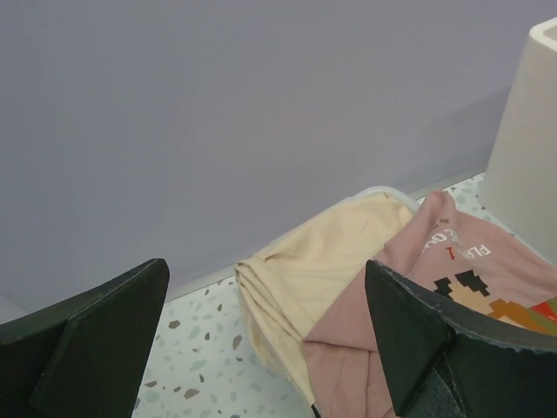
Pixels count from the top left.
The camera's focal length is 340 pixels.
Operator: How far does the spot at (x=352, y=368) lie from the point of view of this shot?
[1] 0.19 metres
[2] 0.12 metres
[3] 0.30 metres
[4] 0.07 metres
Robot: 3
Operator: What's the z-distance of the spot at (x=121, y=392) from the camera?
[1] 0.11 metres
[2] 0.17 metres
[3] 0.07 metres
Robot: 1
Operator: How far does the camera sit from the spot at (x=175, y=107)?
[1] 0.39 metres
[2] 0.19 metres
[3] 0.10 metres
[4] 0.05 metres
Robot: 1
Operator: Which one is deeper in the image, the spot at (x=237, y=267) or the spot at (x=326, y=131)?
[1] the spot at (x=326, y=131)
[2] the spot at (x=237, y=267)
Robot: 1
Operator: Tell me the distance from the camera to the spot at (x=392, y=383).
[1] 0.18 metres
[2] 0.11 metres
[3] 0.05 metres
[4] 0.07 metres
Robot: 2
Operator: Depth reading at the spot at (x=448, y=32)?
[1] 1.14 metres
[2] 0.43 metres
[3] 0.70 metres
Robot: 2
Operator: distance the spot at (x=392, y=383) and the spot at (x=237, y=267)
[1] 0.64 metres
[2] 0.31 metres
Robot: 2
